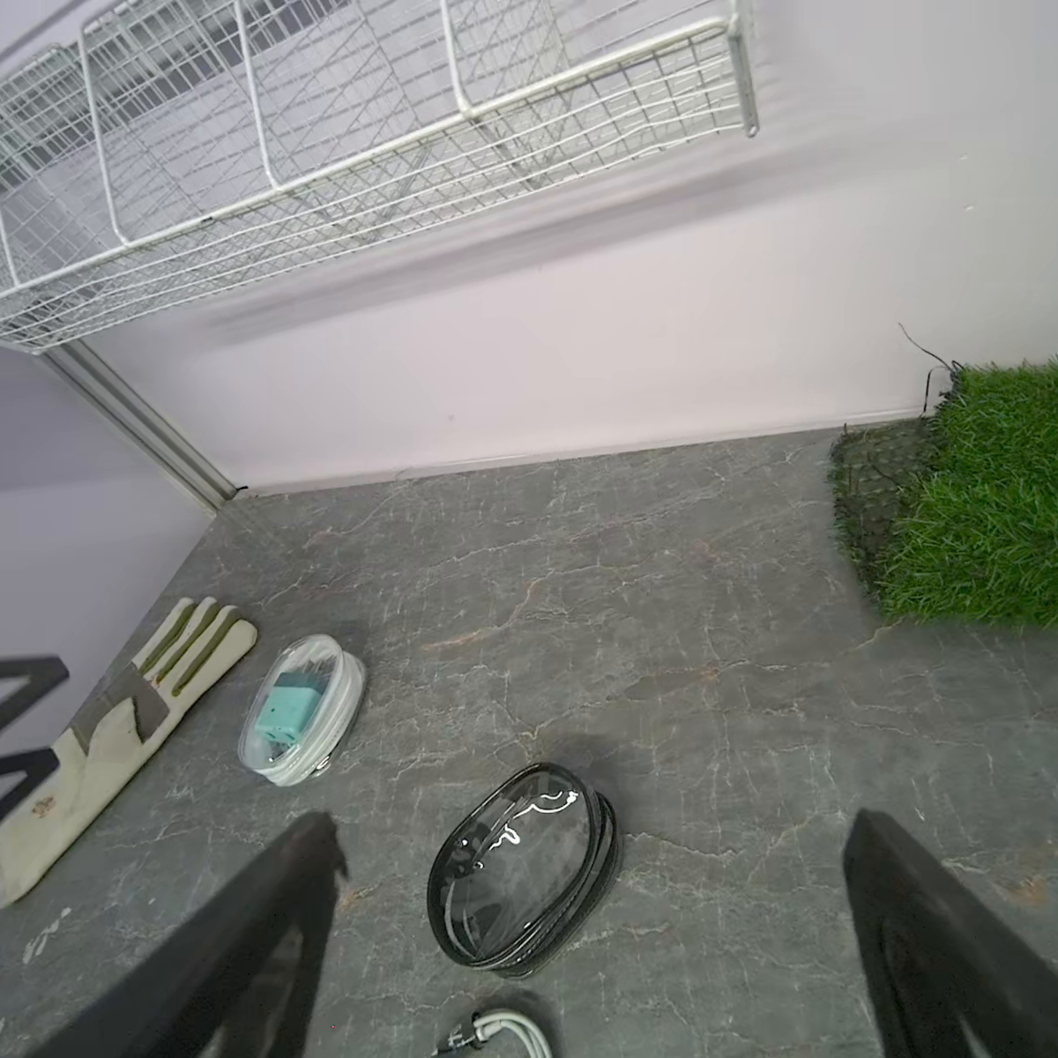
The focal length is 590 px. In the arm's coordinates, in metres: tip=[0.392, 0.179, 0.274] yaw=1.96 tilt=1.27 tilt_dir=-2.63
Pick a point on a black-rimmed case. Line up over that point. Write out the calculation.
Black-rimmed case: pixel (523, 871)
Where the gripper would land: (797, 1048)
Gap right in the image: about -0.138 m
Gap up in the image: about 0.077 m
Image right, in the arm's axes = (cos(yaw), sin(yaw)) = (cos(1.96), sin(1.96)) = (-0.379, 0.925)
Image up, in the arm's axes = (-sin(yaw), cos(yaw)) = (-0.925, -0.379)
Move = gap right * image right + gap up * image up = -0.138 * (-0.379, 0.925) + 0.077 * (-0.925, -0.379) = (-0.019, -0.157) m
Goal = tip + move = (0.392, 0.179) + (-0.019, -0.157) = (0.373, 0.022) m
Distance to move = sqrt((-0.019)^2 + (-0.157)^2) = 0.158 m
Lined up to begin with (within 0.02 m)? 0.158 >= 0.02, so no
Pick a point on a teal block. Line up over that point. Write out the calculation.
Teal block: pixel (289, 713)
Where the gripper would land: (797, 1048)
Gap right in the image: about -0.327 m
Gap up in the image: about 0.187 m
Image right, in the arm's axes = (cos(yaw), sin(yaw)) = (cos(1.96), sin(1.96)) = (-0.379, 0.925)
Image up, in the arm's axes = (-sin(yaw), cos(yaw)) = (-0.925, -0.379)
Move = gap right * image right + gap up * image up = -0.327 * (-0.379, 0.925) + 0.187 * (-0.925, -0.379) = (-0.049, -0.373) m
Goal = tip + move = (0.392, 0.179) + (-0.049, -0.373) = (0.343, -0.194) m
Distance to move = sqrt((-0.049)^2 + (-0.373)^2) = 0.376 m
Lined up to begin with (within 0.02 m)? 0.376 >= 0.02, so no
